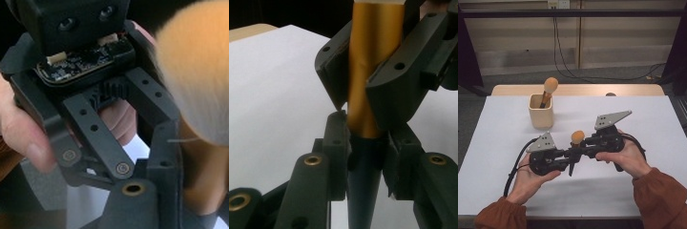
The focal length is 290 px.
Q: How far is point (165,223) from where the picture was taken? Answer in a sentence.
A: It's 3.1 inches away.
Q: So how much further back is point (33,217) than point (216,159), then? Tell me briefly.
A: Something like 14.7 inches.
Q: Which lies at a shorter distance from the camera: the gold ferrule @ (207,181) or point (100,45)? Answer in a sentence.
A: That would be the gold ferrule @ (207,181).
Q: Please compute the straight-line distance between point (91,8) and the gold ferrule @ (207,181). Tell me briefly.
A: Best guess: 3.7 inches.
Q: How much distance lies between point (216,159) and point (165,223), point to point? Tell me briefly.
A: Looks like 0.9 inches.
